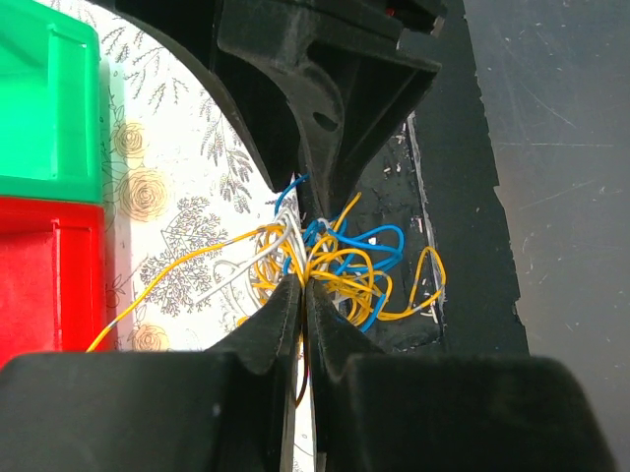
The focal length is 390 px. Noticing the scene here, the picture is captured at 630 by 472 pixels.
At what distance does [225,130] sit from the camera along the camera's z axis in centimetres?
27.8

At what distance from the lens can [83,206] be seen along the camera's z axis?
0.238 meters

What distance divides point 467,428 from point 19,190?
0.836 feet

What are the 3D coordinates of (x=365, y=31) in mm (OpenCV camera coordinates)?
(15, -53, 98)

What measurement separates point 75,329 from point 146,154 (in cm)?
12.7

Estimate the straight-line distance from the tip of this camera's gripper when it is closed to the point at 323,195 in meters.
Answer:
0.043

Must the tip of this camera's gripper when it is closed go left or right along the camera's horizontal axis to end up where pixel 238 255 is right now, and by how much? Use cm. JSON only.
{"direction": "left", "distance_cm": 4.7}

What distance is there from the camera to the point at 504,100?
0.277 metres

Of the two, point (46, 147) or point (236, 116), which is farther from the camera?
point (46, 147)

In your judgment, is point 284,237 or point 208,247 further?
point 208,247

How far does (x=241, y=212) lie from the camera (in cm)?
27.3

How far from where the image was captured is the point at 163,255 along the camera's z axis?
0.892ft

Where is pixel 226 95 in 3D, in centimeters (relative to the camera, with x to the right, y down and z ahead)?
(-2.9, -5.2, 13.9)

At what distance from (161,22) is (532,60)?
10.93 inches

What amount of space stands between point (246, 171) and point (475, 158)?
0.164 m

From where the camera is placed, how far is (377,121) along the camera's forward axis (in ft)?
0.514

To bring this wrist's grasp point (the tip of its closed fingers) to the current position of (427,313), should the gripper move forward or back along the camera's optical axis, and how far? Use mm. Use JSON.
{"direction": "forward", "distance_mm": 120}

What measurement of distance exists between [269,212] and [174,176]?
73mm

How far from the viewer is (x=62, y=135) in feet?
0.769

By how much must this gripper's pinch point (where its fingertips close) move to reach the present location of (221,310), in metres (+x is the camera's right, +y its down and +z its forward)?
(-0.058, 0.031, 0.119)

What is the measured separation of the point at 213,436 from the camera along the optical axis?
2.9 cm

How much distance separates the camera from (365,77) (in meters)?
0.139

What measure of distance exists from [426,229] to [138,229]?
0.670 ft

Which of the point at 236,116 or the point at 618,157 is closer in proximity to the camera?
the point at 236,116

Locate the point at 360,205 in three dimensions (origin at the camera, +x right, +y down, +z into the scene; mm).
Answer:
(38, -25, 277)
